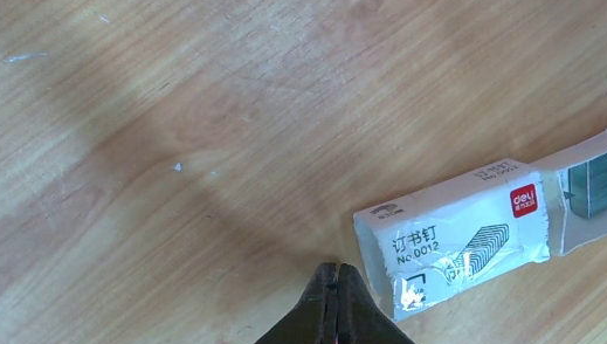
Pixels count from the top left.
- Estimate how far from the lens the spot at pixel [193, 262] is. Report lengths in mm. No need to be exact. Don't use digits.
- one hundred thirty-eight millimetres
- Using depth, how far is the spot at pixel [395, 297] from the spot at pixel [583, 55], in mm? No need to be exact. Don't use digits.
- ninety-eight millimetres
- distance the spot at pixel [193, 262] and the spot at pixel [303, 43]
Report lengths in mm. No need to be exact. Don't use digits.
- sixty-five millimetres
